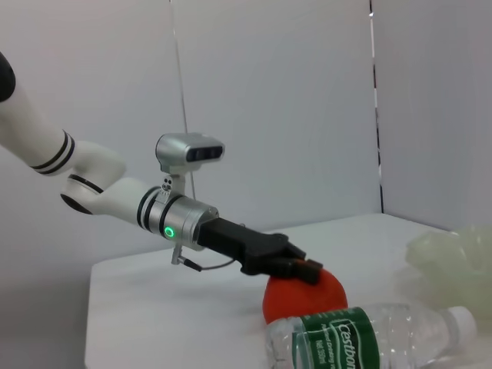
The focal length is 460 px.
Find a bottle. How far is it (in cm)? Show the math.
Location: (385, 336)
Edge pixels: (267, 336), (475, 336)
Apparent size = 475 - 267 = 208 px
Real size ≈ 17.8 cm
Distance = focal length × real size / apparent size = 460 × 17.8 / 208 = 39.4 cm
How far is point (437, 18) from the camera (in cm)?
76.1
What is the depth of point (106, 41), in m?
0.809
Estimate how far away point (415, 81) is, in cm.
84.1
